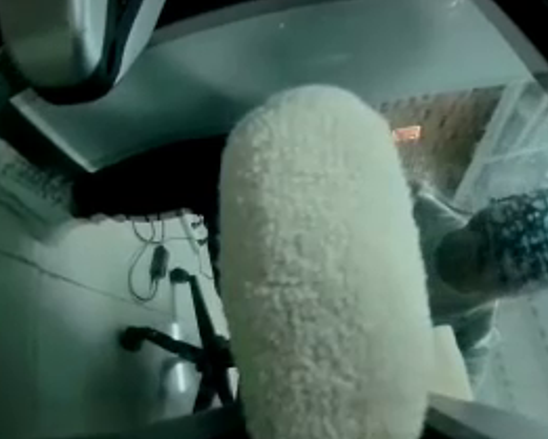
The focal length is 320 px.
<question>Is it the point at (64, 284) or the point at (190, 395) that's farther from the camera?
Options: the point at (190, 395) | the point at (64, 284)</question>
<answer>the point at (190, 395)</answer>
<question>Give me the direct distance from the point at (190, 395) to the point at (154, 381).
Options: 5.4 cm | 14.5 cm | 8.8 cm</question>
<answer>14.5 cm</answer>
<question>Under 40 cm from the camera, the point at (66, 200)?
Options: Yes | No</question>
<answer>No</answer>
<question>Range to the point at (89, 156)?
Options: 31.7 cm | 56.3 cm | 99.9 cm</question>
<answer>56.3 cm</answer>
